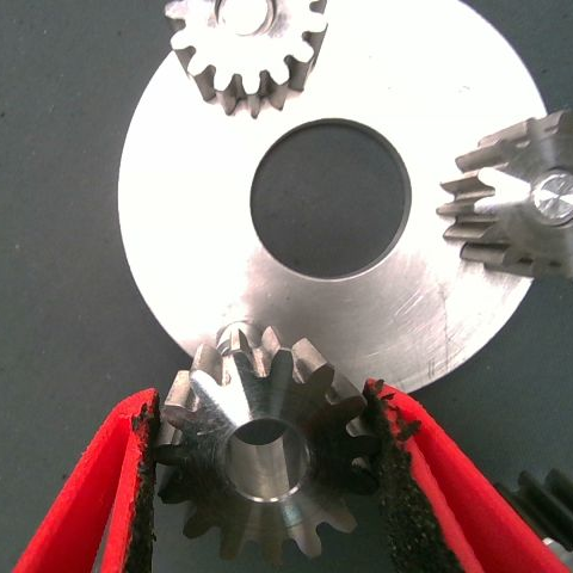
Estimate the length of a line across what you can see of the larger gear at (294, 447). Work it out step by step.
Actual span ≈ 3.8 cm
Opposite edges: (160, 434), (368, 455)
Span in pixels = √((368 − 160)² + (455 − 434)²) = 209 px
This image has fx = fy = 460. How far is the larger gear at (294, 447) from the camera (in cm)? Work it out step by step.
Distance = focal length × actual span / span in pixels = 460 × 3.8 / 209 = 8.4 cm
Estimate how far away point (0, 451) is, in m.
0.172
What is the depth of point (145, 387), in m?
0.163
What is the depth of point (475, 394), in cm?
15.8
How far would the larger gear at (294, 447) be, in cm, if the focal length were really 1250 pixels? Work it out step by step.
Distance = focal length × actual span / span in pixels = 1250 × 3.8 / 209 = 22.7 cm
